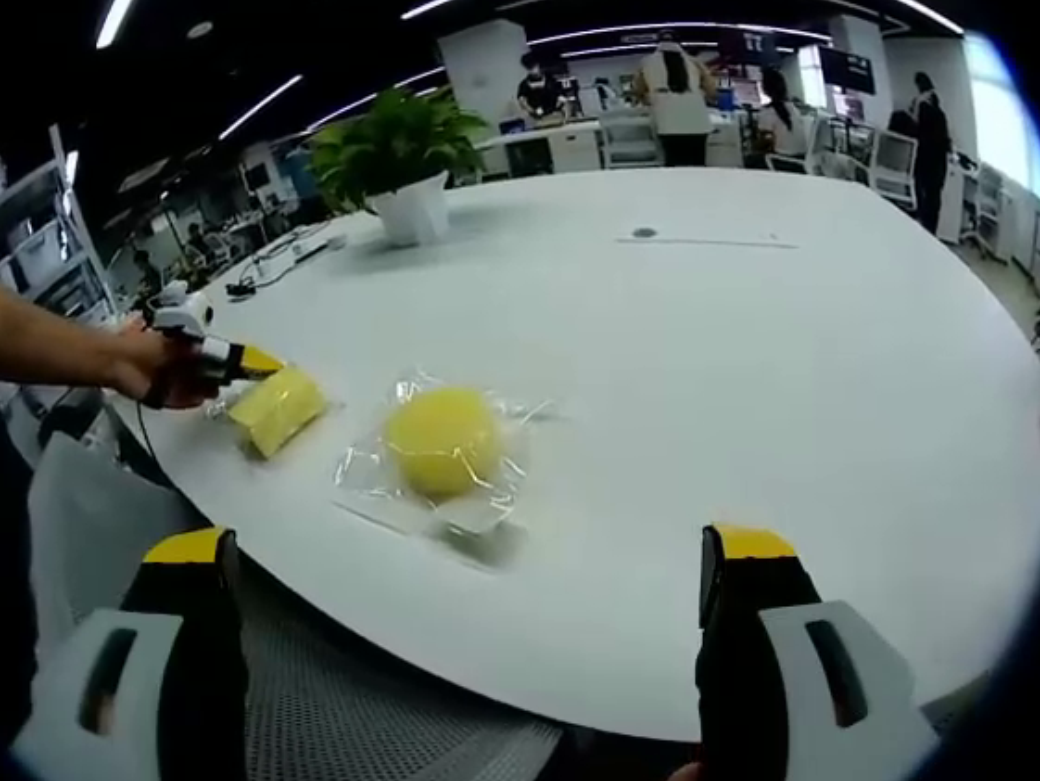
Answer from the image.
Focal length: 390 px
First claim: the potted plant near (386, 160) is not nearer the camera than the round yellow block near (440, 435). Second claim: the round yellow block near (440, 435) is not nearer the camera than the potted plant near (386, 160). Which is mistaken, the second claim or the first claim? the second claim
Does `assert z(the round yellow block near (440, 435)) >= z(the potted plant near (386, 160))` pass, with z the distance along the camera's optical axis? no
